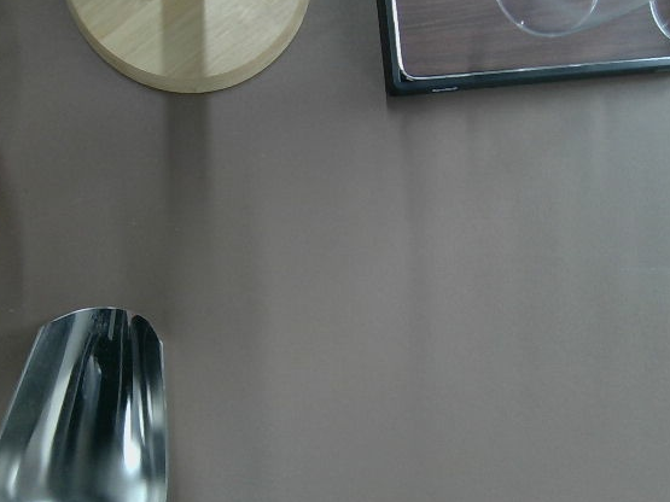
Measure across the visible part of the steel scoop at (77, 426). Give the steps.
Actual size ≈ 8.6 cm
Edge pixels: (3, 426), (165, 426)
Size in the image = 165 − 3 = 162 px
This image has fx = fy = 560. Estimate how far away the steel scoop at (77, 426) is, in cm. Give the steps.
Depth = focal length × actual size ÷ size in the image = 560 × 8.6 ÷ 162 = 29.7 cm
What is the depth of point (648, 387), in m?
0.354
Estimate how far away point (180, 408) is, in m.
0.337
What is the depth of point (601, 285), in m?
0.353
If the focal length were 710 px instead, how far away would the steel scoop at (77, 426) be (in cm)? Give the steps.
Depth = focal length × actual size ÷ size in the image = 710 × 8.6 ÷ 162 = 37.7 cm
